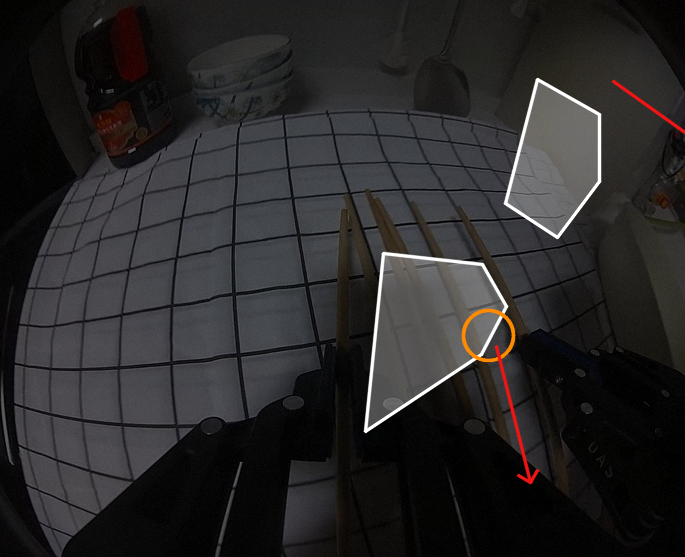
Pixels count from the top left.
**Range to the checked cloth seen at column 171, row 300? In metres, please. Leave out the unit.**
0.150

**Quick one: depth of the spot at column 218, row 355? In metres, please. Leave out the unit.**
0.138

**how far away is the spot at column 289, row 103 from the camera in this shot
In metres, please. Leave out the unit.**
0.288

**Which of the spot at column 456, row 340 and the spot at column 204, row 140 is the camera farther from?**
spot at column 204, row 140

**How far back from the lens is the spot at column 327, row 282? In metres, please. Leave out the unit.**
0.168

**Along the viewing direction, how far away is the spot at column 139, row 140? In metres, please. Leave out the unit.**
0.193

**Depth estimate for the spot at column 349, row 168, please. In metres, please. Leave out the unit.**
0.221

